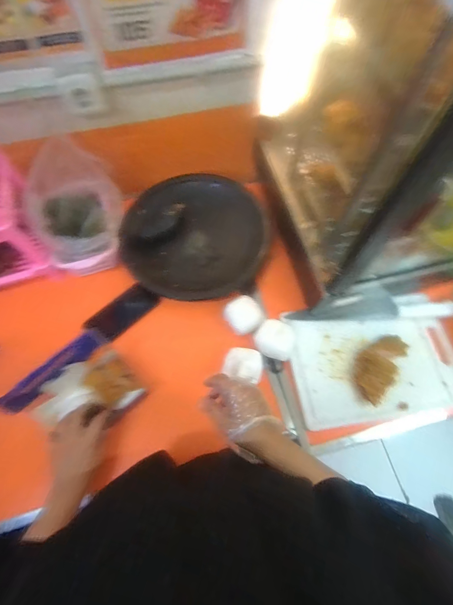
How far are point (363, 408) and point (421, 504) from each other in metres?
0.953

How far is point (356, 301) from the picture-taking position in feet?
2.069

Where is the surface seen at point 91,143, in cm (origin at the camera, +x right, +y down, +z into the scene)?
(-30.5, -35.6, 66.8)

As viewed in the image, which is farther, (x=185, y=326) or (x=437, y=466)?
(x=437, y=466)

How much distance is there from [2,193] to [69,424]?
1.460ft

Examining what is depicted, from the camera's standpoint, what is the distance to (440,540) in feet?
0.842

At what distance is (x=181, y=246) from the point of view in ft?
2.287

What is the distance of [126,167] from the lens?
0.752m

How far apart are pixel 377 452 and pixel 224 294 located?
3.558 feet

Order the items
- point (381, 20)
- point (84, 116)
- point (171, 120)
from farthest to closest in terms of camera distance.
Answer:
1. point (171, 120)
2. point (84, 116)
3. point (381, 20)

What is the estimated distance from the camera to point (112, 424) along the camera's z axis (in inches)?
20.71

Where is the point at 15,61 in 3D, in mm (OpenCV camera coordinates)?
(-387, -441, 544)

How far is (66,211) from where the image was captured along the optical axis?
2.184ft

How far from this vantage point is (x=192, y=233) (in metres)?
0.708

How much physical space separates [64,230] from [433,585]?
0.791m

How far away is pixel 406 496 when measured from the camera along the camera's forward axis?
3.839 feet

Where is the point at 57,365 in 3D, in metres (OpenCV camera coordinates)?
(-0.270, 0.101, 0.475)

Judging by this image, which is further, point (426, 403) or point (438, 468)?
point (438, 468)

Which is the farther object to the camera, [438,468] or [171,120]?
[438,468]

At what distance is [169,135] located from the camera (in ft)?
2.536

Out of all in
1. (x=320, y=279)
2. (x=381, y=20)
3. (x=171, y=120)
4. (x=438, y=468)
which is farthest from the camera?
(x=438, y=468)

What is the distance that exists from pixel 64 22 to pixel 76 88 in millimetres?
96

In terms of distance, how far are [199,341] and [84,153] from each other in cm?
49.3
